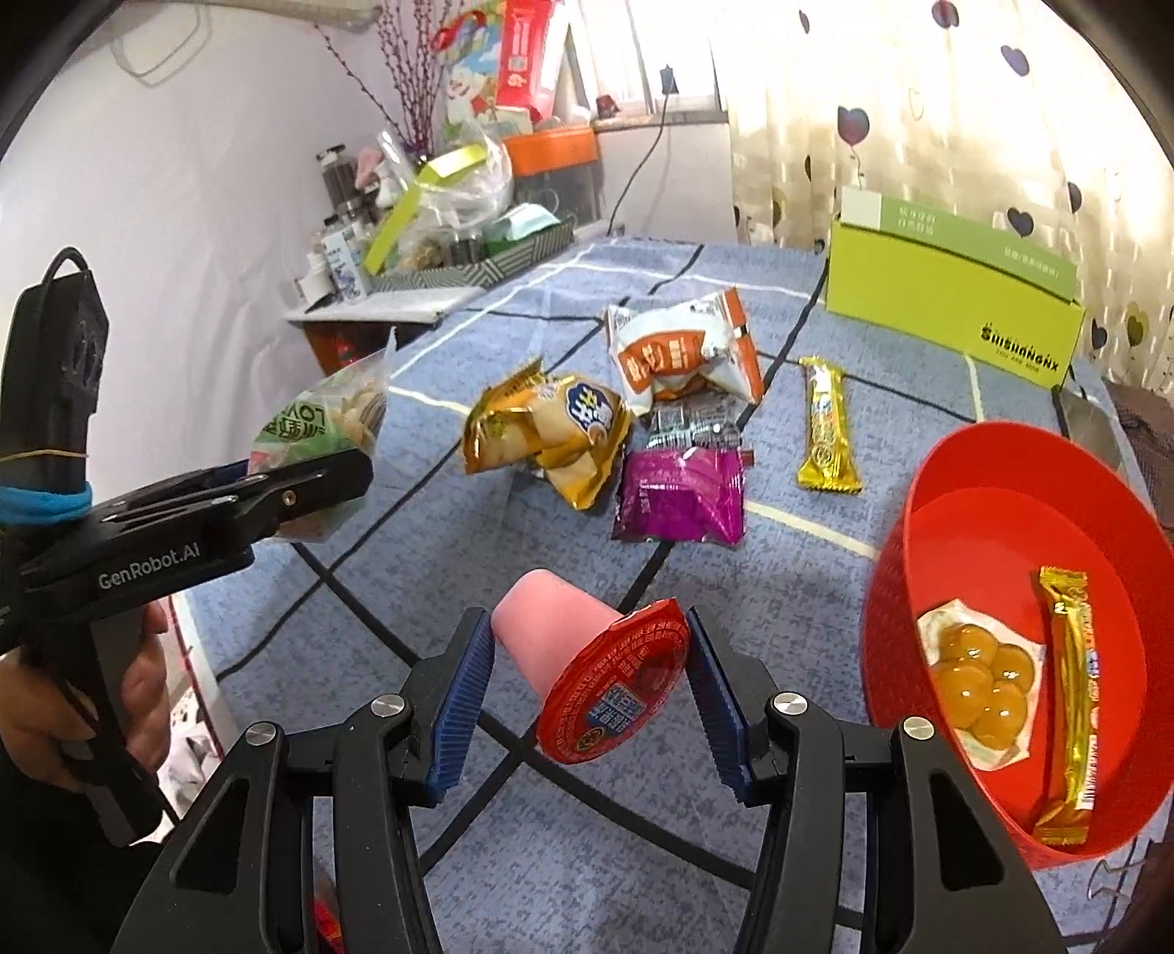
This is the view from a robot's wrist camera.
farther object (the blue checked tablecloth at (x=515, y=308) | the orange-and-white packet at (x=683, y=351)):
blue checked tablecloth
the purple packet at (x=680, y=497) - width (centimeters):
6
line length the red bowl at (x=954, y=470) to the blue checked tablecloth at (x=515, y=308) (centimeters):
44
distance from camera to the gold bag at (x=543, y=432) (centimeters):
22
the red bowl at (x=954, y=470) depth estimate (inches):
7
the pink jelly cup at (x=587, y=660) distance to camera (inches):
3
